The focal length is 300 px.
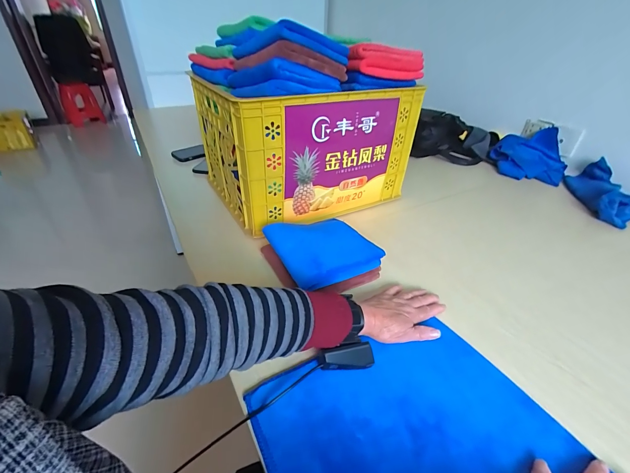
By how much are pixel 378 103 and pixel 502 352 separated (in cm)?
55.6

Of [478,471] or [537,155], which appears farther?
[537,155]

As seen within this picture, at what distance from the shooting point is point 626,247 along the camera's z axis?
0.735 meters

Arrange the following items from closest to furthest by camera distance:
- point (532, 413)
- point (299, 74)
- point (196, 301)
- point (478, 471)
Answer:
1. point (196, 301)
2. point (478, 471)
3. point (532, 413)
4. point (299, 74)

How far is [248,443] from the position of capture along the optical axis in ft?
2.140

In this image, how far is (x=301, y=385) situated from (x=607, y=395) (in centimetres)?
41.3

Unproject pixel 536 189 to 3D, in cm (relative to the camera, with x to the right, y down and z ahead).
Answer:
(74.6, -15.9, 101.9)

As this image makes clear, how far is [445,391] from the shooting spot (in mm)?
393

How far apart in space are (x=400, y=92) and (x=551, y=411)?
65.9cm

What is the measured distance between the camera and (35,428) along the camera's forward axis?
0.154 m

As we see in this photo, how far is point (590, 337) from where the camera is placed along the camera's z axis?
1.612ft

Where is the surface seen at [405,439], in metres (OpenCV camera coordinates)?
(0.103, 0.230, 0.343)

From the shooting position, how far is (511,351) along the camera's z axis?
0.446 metres

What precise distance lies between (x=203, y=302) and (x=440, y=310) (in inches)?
15.19

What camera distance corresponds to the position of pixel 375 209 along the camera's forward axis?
2.749 ft

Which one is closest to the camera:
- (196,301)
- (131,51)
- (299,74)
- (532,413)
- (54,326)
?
(54,326)

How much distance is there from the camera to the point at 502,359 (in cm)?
43.7

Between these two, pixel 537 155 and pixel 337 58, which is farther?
pixel 537 155

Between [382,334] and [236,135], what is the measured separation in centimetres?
45.6

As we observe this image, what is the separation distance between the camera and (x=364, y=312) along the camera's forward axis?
425 millimetres

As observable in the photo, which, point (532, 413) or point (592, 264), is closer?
point (532, 413)

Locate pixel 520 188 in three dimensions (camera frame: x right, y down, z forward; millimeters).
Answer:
(699, -164, 1029)

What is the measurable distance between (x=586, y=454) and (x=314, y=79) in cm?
70.9
